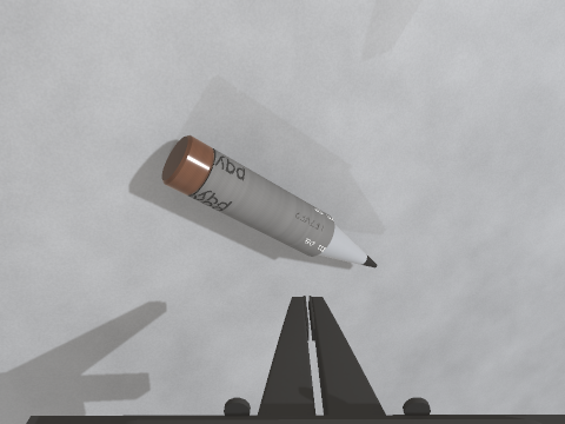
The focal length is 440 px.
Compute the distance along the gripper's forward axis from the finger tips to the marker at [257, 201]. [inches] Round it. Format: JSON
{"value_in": 1}

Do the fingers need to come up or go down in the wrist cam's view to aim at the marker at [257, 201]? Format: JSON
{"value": "up"}

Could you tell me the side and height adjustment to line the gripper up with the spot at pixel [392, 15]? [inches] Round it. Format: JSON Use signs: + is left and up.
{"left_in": -1, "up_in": 3}

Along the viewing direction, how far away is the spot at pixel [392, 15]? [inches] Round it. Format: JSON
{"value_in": 6}

